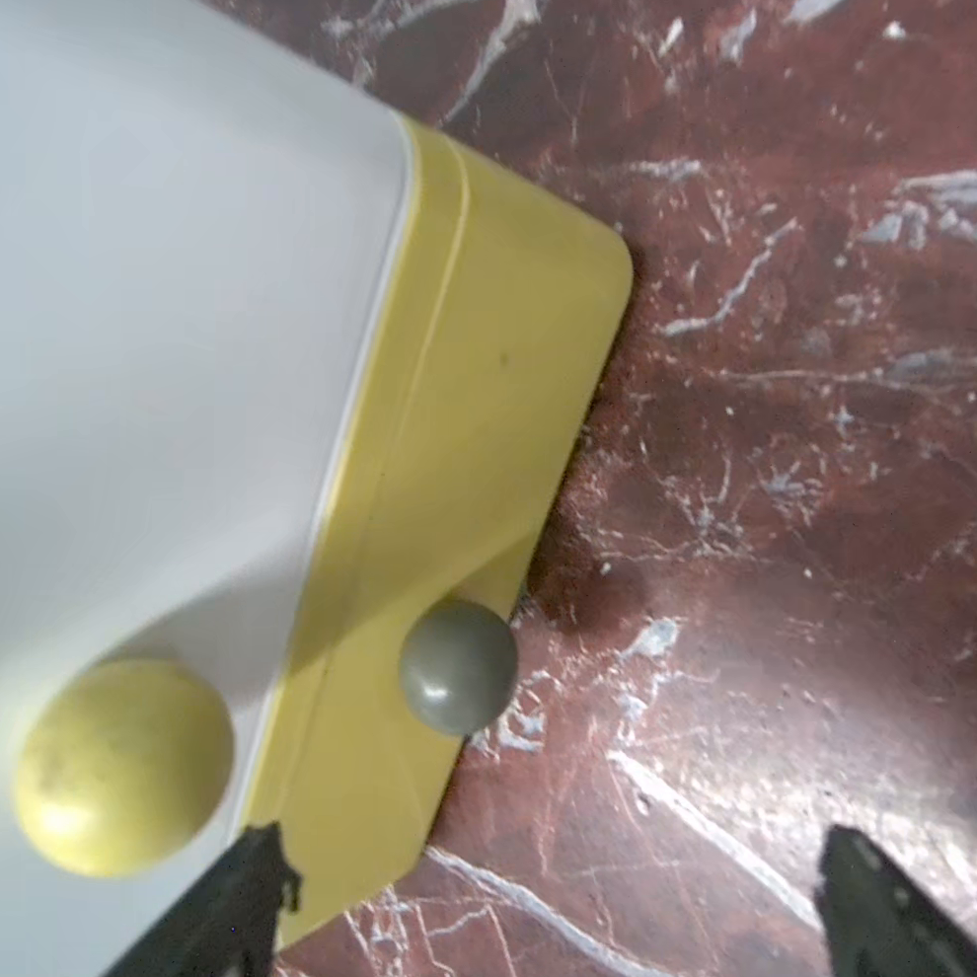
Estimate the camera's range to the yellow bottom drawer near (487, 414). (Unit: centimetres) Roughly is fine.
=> 15 cm.
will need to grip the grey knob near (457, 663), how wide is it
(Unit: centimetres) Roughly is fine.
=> 3 cm.
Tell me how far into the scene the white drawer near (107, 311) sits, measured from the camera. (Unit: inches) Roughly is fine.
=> 3 in.
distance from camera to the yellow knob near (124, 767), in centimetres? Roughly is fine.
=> 9 cm.
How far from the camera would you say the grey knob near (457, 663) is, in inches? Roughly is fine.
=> 6 in.
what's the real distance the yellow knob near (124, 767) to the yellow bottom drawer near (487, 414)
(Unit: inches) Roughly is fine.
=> 3 in.
